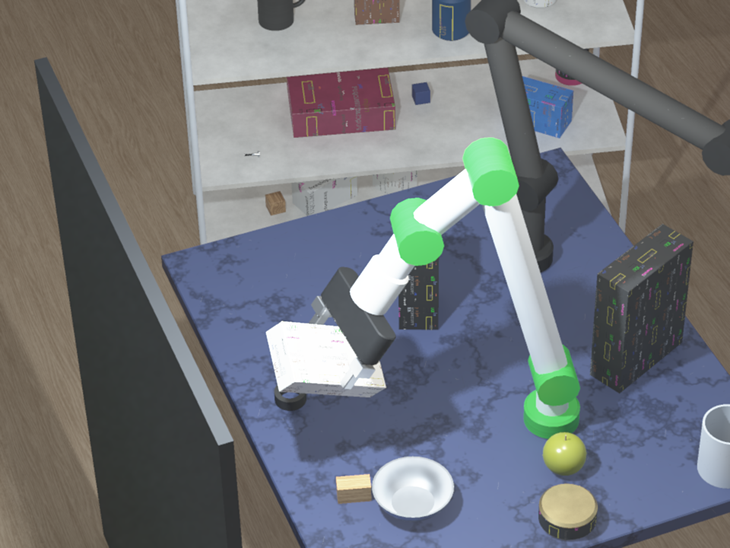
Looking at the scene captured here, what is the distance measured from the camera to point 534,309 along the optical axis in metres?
3.158

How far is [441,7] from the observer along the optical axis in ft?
13.788

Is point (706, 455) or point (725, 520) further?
point (725, 520)

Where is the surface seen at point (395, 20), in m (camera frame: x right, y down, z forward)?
(0.059, -0.495, 4.299)

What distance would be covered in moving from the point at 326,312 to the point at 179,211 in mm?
1571

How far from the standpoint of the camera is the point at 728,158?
329.4 centimetres

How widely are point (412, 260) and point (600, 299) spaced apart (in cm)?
38.2

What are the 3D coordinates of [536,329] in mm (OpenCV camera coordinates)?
(249, 80, 3186)

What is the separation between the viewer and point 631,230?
4.652 m

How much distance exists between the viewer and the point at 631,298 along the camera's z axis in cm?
326.9

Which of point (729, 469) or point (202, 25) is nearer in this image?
point (729, 469)

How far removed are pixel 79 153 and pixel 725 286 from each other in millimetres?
1798

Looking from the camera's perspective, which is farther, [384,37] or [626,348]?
[384,37]

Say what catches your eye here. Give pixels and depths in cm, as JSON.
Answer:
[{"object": "block", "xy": [353, 489], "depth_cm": 322.0}]

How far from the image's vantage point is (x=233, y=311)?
11.640ft

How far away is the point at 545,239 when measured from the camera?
361.2 centimetres

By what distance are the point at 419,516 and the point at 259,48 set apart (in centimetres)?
136.5

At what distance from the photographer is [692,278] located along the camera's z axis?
4538 mm
